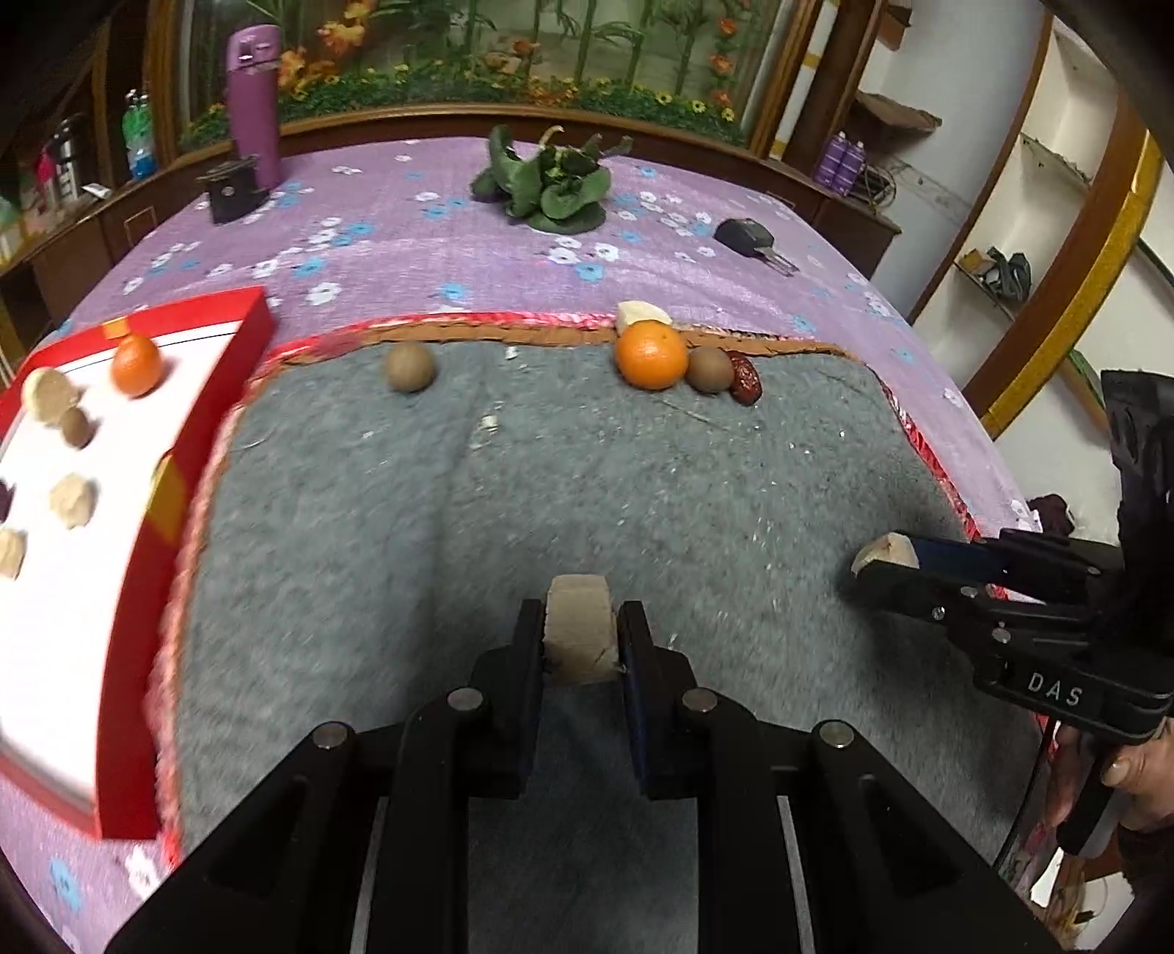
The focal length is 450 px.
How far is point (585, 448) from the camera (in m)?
0.182
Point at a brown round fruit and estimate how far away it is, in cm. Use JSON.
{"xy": [711, 369], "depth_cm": 20.3}
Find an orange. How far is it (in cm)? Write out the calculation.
Pixel: (650, 352)
Edges: (634, 323), (667, 387)
Span in the image = sqrt((667 - 634)^2 + (387 - 323)^2) = 72 px
Actual span ≈ 3.3 cm
Distance from the camera = focal length * actual span / span in the image = 450 * 3.3 / 72 = 20.6 cm
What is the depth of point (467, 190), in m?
0.354
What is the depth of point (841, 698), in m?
0.140
